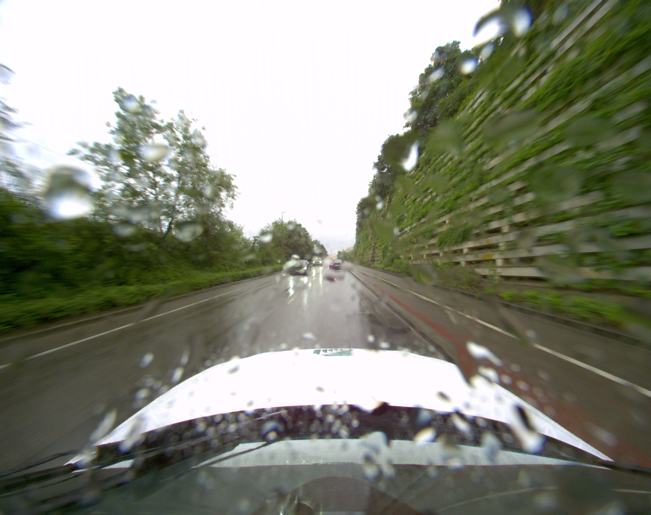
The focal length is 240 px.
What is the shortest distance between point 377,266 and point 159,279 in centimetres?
2084

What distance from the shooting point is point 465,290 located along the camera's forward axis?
823 centimetres

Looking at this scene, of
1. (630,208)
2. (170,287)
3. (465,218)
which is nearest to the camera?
(630,208)

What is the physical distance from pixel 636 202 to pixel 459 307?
3865mm

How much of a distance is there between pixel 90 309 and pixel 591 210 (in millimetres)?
11939

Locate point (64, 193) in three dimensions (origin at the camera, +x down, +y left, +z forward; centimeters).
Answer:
(-222, 959, 879)

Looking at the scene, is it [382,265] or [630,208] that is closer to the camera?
[630,208]

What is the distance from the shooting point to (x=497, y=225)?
905cm

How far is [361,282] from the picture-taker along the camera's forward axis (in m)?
14.9

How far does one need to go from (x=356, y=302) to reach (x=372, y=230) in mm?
36221

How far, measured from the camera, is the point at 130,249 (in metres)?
9.15

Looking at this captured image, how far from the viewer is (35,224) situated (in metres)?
5.95

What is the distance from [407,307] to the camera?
6.45 metres

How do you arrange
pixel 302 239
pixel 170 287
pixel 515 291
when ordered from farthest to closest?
pixel 302 239, pixel 170 287, pixel 515 291

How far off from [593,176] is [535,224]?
169 cm

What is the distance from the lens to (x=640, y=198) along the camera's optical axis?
466 centimetres

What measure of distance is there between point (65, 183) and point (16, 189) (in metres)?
1.31

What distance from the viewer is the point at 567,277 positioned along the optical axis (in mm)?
6060

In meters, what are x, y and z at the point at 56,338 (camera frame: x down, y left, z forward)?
(1.64, 5.53, 4.92)

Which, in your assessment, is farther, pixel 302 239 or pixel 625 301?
pixel 302 239

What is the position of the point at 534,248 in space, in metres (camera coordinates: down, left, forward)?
(-0.22, -5.93, 7.07)

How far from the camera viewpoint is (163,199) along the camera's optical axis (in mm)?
12059

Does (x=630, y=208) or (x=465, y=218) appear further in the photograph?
(x=465, y=218)
